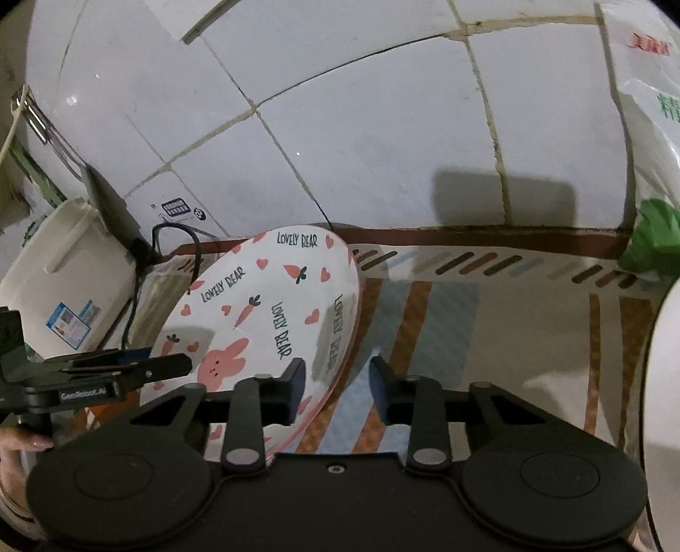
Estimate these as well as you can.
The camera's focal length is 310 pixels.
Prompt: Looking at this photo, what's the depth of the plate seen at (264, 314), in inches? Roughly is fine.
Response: 9

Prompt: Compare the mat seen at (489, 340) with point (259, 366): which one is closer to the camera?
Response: mat seen at (489, 340)

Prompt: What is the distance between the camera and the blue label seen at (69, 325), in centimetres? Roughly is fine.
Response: 35

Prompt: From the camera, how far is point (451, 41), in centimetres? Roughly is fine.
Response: 11

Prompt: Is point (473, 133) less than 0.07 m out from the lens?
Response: No.

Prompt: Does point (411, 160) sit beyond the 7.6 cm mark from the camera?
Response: Yes.

